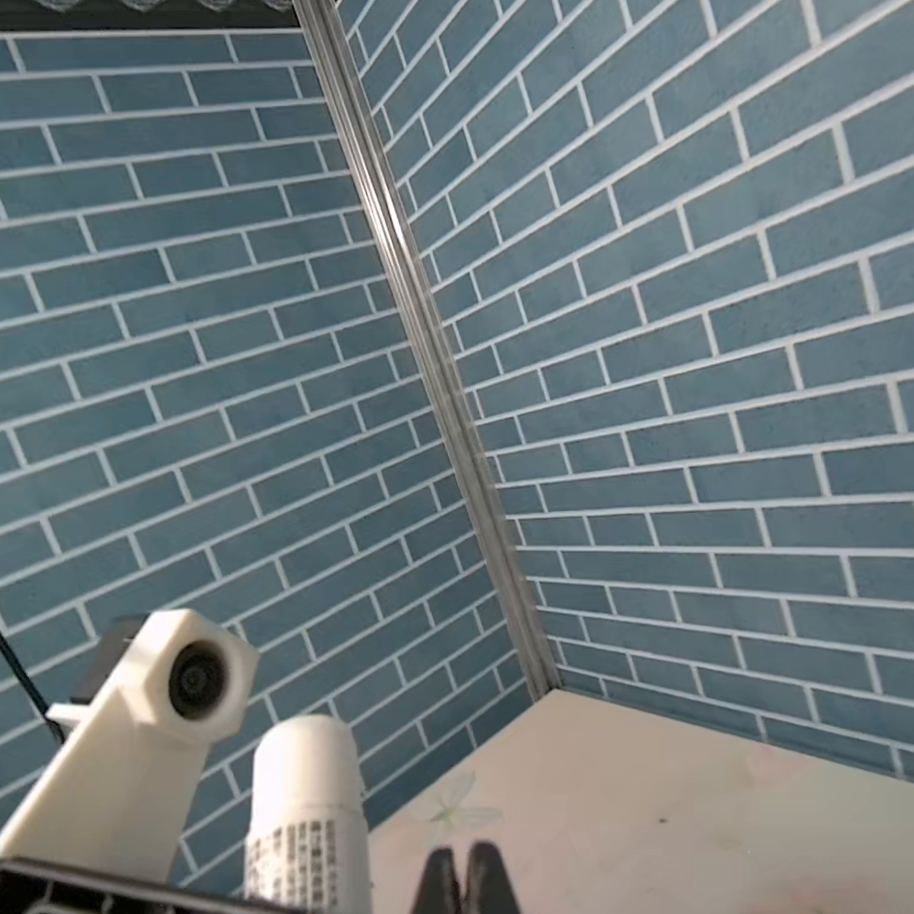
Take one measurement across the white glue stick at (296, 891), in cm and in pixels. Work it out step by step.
Actual size ≈ 2.3 cm
Edge pixels: (248, 895), (369, 886)
Size in pixels = √((369 − 248)² + (895 − 886)²) = 121 px
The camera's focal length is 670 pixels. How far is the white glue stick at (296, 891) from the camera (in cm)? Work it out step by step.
Depth = focal length × actual size / size in pixels = 670 × 2.3 / 121 = 12.7 cm
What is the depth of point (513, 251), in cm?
71.3
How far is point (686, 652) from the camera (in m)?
0.715
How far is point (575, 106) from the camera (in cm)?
59.1
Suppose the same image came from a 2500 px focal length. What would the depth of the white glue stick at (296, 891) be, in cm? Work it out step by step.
Depth = focal length × actual size / size in pixels = 2500 × 2.3 / 121 = 47.5 cm
